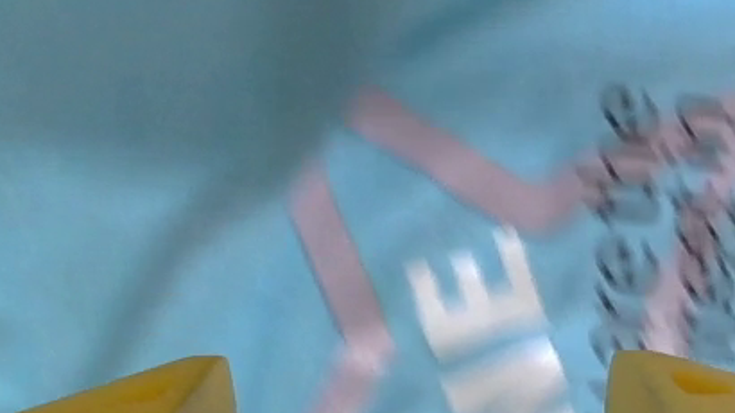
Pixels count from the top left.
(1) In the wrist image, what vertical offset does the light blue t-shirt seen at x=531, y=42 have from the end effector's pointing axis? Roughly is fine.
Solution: Up: 1cm
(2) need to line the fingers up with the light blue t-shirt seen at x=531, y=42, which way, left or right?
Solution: Right
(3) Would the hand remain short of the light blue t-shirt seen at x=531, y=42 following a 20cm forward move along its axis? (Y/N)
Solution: N
